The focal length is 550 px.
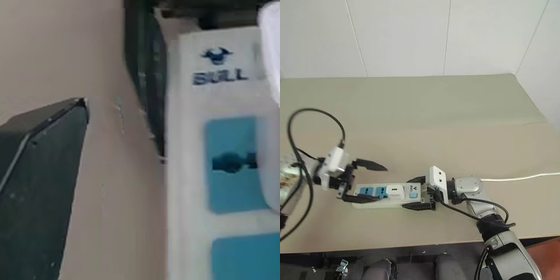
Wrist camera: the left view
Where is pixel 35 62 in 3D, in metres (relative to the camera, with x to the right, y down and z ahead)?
(-0.050, -0.038, 0.271)

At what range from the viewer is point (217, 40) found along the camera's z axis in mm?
204

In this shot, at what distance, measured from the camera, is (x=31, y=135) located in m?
0.083

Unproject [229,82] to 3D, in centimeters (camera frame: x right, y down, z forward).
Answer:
(3.2, -2.1, 19.2)

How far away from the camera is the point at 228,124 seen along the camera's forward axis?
0.591ft

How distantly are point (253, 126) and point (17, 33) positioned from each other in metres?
0.157

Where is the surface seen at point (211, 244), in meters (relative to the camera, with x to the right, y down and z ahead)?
(0.021, 0.030, 0.160)

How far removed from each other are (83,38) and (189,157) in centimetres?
12.1

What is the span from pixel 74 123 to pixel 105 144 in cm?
13.2

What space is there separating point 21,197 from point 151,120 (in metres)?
0.124

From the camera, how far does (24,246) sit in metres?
0.078

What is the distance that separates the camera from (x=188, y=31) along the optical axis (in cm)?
24.3

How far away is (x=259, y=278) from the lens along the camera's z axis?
15.1 centimetres

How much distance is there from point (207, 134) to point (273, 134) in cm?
4.4

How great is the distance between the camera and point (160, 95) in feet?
0.667

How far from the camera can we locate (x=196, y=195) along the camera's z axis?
170mm

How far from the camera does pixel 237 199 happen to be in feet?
0.543
